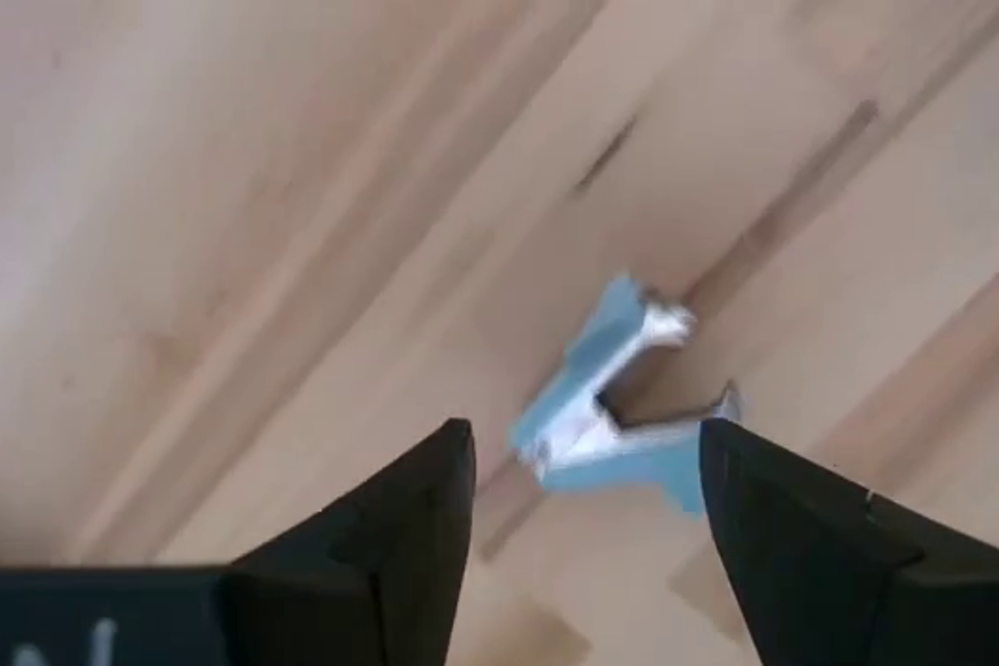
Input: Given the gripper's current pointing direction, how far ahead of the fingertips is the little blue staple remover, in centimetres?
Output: 3.9cm
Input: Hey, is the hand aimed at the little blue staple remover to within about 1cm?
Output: no
